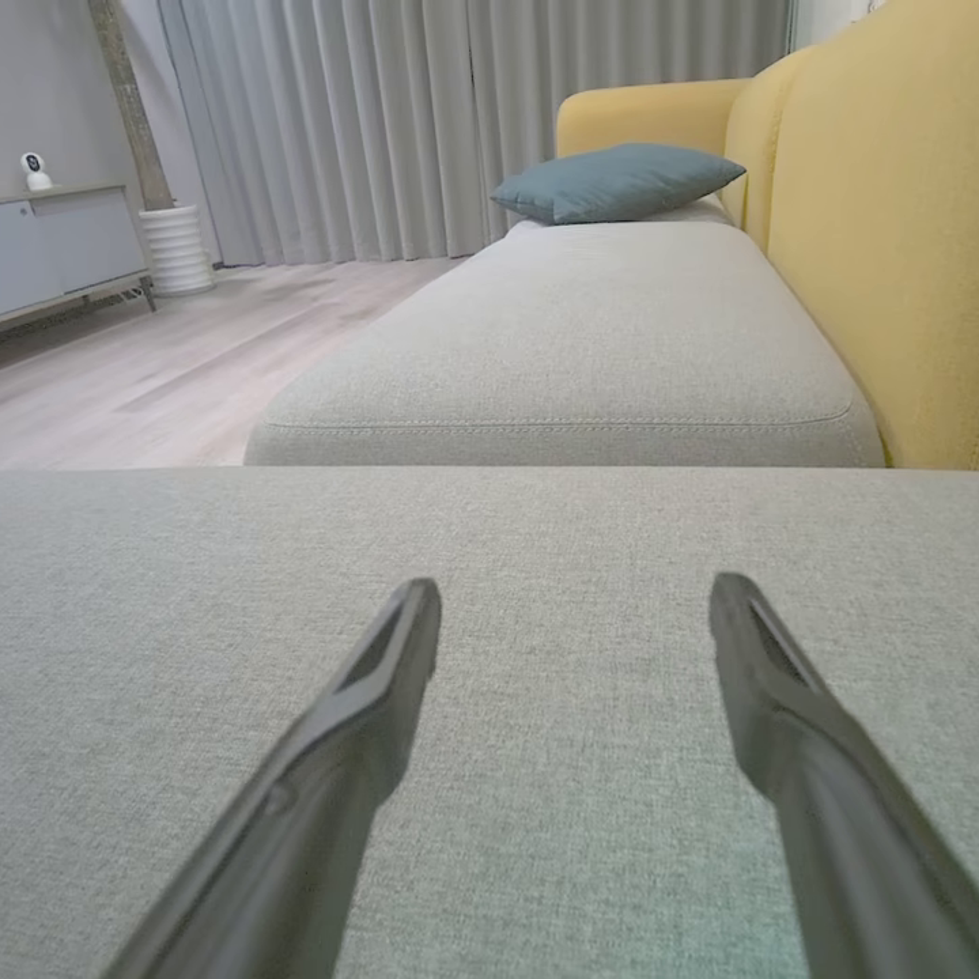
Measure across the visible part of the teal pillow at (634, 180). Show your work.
True size ~ 53.4 cm
Endpoints: (507, 208), (728, 160)
Apparent size = sqrt((728 - 507)**2 + (208 - 160)**2) = 226 px
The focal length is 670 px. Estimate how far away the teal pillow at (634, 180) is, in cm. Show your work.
Distance from the camera = focal length * true size / apparent size = 670 * 53.4 / 226 = 158.3 cm
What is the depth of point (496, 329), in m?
0.654
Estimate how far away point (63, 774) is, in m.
0.187
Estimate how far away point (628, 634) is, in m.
0.222
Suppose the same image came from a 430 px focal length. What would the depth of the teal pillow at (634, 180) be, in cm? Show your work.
Distance from the camera = focal length * true size / apparent size = 430 * 53.4 / 226 = 101.6 cm
